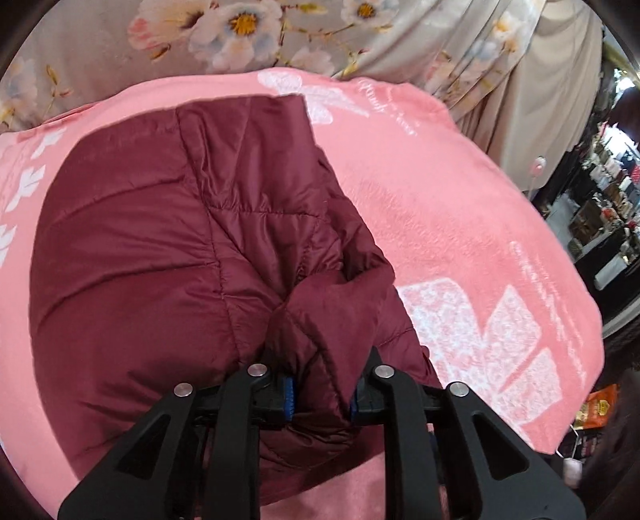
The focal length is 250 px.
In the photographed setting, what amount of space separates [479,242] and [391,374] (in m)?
0.312

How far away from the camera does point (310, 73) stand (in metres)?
0.535

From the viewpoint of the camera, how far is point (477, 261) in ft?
0.905

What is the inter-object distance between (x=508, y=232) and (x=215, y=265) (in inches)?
17.86

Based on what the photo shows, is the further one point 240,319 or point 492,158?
point 492,158

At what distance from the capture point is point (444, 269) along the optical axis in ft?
0.841

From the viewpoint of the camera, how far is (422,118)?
1.904 ft

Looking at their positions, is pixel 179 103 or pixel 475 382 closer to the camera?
pixel 475 382

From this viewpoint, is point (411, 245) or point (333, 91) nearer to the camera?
point (411, 245)

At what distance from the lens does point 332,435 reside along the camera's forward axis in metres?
0.082

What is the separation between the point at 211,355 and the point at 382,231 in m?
0.214

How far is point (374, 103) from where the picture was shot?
0.559 m

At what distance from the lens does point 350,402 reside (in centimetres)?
7.0

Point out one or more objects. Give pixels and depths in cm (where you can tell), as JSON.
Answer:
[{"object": "pink blanket", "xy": [460, 200], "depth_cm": 35.4}, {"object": "grey floral sheet", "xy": [240, 32]}, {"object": "maroon quilted jacket", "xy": [160, 240]}, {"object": "orange packet", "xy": [596, 404]}]

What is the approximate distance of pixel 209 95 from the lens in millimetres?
368

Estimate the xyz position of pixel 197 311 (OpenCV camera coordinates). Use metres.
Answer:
(-0.069, 0.029, 0.125)

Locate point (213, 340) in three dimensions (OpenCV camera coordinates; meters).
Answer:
(-0.056, 0.043, 0.118)

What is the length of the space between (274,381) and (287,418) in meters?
0.017
